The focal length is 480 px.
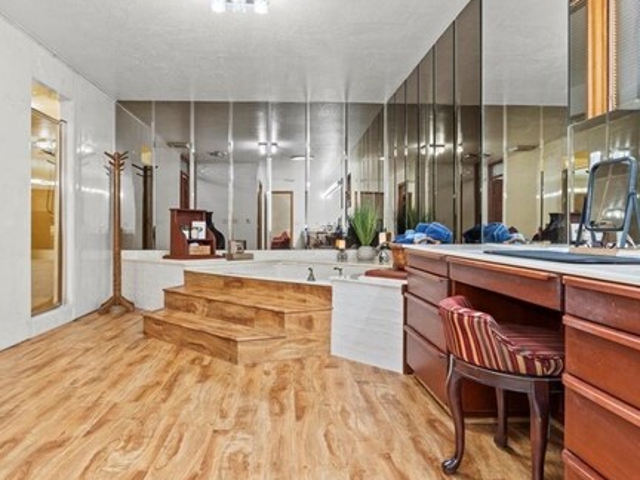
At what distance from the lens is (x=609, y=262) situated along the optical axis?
154 centimetres

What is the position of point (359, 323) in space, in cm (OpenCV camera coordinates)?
(29, 62, 358)

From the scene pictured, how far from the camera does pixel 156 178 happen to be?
21.7 ft

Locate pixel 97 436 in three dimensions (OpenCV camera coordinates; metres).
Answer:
(-1.06, 0.93, 2.26)

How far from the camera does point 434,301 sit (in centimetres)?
263

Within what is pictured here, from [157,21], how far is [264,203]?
337 centimetres

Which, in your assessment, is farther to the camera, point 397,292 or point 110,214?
point 110,214

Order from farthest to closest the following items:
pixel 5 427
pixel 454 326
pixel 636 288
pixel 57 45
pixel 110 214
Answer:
pixel 110 214, pixel 57 45, pixel 5 427, pixel 454 326, pixel 636 288

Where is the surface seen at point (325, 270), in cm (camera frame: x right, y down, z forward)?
(6, 40, 639)

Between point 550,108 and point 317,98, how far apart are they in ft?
13.1

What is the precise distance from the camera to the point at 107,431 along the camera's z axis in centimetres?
231

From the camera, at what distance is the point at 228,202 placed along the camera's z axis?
270 inches

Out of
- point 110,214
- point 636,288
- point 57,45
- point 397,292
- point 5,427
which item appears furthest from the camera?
point 110,214

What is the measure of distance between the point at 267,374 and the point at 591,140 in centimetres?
242

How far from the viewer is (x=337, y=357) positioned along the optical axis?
3696mm

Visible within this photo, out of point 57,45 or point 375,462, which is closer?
point 375,462

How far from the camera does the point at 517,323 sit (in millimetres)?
2386

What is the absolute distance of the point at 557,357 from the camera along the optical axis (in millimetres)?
1630

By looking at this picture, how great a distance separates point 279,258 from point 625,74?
16.0ft

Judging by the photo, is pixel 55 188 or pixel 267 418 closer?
pixel 267 418

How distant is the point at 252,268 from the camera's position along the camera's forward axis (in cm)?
616

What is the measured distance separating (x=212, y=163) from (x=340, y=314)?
3.97m

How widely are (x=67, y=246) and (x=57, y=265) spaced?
225 mm
